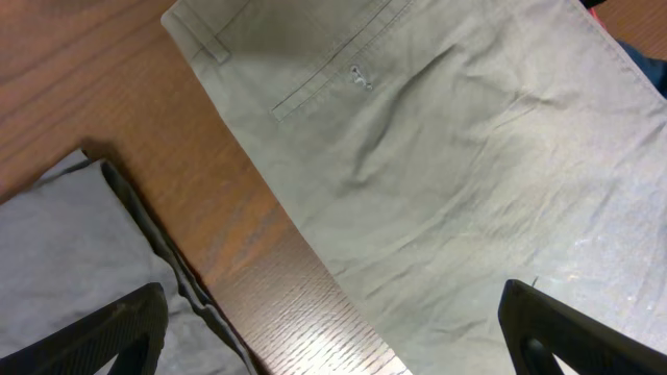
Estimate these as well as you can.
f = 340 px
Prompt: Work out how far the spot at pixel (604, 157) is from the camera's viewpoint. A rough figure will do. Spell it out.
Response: twenty-six centimetres

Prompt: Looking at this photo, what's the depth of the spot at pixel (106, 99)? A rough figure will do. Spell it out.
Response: twenty-eight centimetres

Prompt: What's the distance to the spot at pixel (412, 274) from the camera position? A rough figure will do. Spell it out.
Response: twenty-seven centimetres

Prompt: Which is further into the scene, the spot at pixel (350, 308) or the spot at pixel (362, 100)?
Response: the spot at pixel (350, 308)

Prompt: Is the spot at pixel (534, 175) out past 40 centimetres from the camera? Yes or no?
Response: no

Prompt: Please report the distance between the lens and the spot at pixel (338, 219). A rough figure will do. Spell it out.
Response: twenty-six centimetres

